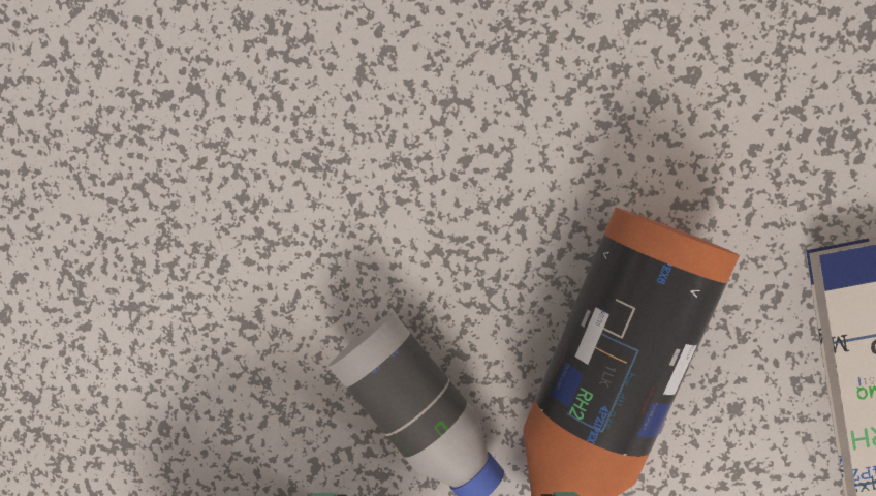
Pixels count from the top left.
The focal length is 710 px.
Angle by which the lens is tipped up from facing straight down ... 10°
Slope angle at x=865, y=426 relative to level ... 0°
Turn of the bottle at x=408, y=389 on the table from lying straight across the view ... 51°
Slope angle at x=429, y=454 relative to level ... 10°
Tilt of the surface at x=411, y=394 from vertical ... 67°
